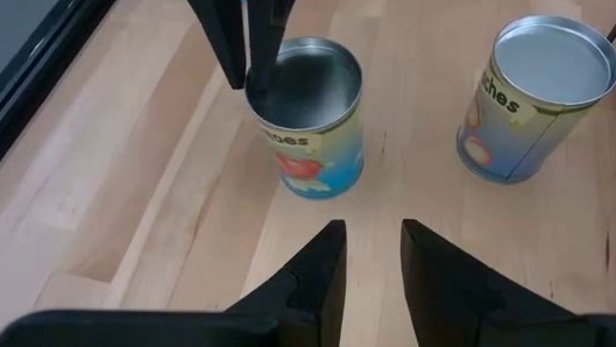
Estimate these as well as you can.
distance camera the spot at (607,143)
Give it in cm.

27.4 cm

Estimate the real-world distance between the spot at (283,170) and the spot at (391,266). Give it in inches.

3.9 in

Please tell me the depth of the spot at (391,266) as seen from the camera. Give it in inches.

10.0 in

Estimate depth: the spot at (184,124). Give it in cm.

32.9 cm

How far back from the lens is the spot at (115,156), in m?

0.321 m

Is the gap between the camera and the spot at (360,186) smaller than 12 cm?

Nope

